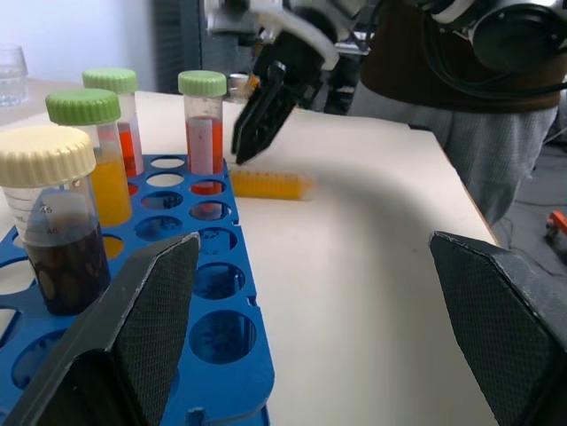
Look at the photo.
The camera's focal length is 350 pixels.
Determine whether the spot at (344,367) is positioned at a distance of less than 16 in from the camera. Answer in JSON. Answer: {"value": true}
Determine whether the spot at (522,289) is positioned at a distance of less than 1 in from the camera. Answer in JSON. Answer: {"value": false}
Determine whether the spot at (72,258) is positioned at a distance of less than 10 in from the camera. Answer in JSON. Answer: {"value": true}
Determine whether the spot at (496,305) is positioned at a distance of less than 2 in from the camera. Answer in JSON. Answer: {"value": false}
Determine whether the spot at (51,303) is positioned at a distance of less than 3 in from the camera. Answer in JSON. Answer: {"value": false}
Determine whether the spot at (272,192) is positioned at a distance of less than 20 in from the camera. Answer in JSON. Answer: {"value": true}
